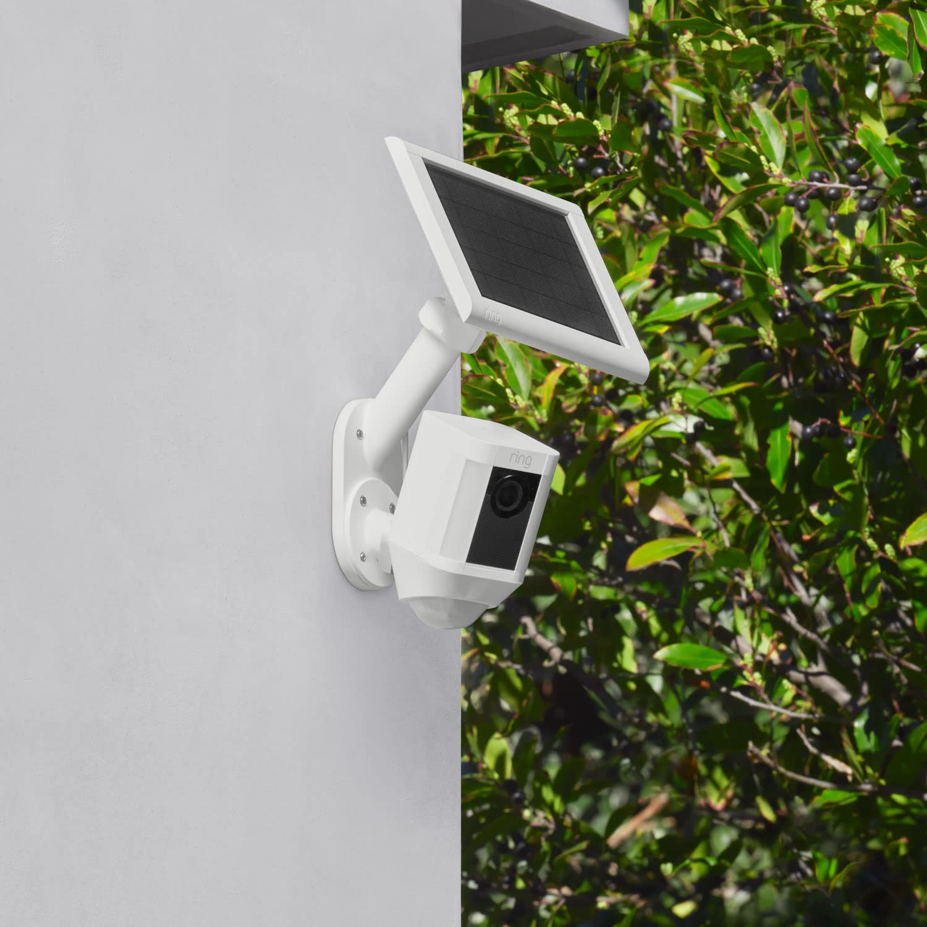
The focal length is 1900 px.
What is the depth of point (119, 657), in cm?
102.3
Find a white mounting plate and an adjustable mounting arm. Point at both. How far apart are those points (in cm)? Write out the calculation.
White mounting plate: pixel (352, 491), depth ~ 114.7 cm
Adjustable mounting arm: pixel (387, 446), depth ~ 115.3 cm
Difference across the image ~ 3.5 cm
Depth difference = 115.3 - 114.7 = 0.6 cm
Straight-line distance = sqrt(difference across the image**2 + depth difference**2) = sqrt(3.5**2 + 0.6**2) = 3.6 cm
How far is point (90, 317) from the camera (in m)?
1.024
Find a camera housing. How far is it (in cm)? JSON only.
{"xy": [466, 517], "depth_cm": 106.9}
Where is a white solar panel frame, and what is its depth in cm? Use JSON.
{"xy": [504, 313], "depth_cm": 104.2}
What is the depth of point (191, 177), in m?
1.080
